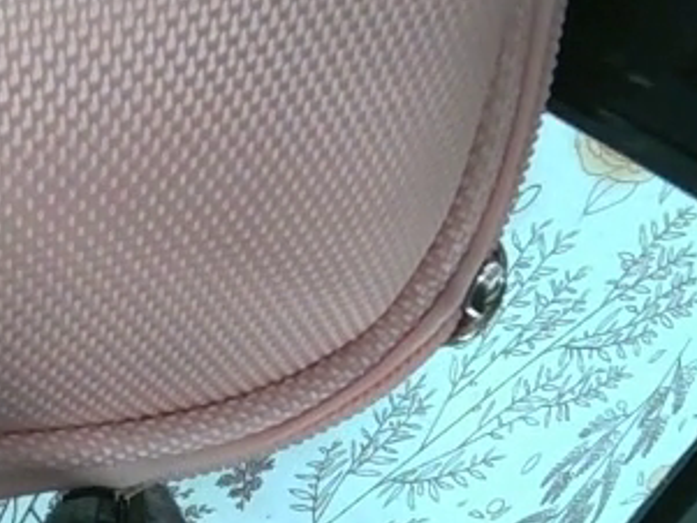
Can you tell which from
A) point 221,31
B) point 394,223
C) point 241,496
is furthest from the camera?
point 241,496

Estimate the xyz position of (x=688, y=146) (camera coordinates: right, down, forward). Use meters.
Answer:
(0.035, -0.012, 0.119)

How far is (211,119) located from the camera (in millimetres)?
94

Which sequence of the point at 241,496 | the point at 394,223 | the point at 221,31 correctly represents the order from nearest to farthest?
the point at 221,31 < the point at 394,223 < the point at 241,496

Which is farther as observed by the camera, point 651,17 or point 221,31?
point 651,17

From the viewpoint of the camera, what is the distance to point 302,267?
0.108 m

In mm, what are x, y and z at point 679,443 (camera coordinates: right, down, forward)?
(103, 59, 341)

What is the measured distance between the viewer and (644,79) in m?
0.121

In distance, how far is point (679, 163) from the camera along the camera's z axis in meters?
0.120

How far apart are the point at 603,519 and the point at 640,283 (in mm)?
90

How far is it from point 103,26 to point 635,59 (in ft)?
0.207

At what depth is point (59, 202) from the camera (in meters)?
0.088

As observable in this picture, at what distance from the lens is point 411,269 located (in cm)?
12.0

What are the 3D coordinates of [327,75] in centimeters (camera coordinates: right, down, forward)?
(-0.3, -1.8, 9.9)

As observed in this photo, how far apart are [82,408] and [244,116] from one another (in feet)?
0.113

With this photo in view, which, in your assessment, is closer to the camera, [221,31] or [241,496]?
[221,31]

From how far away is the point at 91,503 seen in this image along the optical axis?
0.401 ft

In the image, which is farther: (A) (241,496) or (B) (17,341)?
(A) (241,496)

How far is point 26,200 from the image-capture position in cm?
8.6

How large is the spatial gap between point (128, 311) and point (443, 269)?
39mm

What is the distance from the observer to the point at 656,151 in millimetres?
121

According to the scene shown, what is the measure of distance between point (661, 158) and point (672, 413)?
0.226 meters
